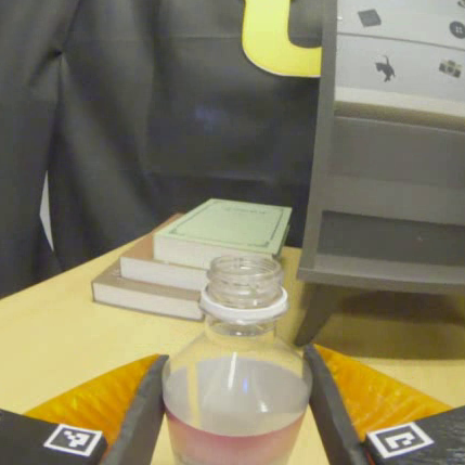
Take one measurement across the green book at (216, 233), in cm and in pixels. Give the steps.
True size ≈ 20.0 cm
Edge pixels: (156, 233), (286, 233)
Apparent size = 286 - 156 = 130 px
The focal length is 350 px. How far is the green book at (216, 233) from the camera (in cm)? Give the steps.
Distance = focal length · true size / apparent size = 350 · 20.0 / 130 = 53.8 cm
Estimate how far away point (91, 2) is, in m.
0.86
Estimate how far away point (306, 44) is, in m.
0.76
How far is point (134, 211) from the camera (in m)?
0.91
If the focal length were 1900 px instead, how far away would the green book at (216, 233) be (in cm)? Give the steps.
Distance = focal length · true size / apparent size = 1900 · 20.0 / 130 = 292.3 cm
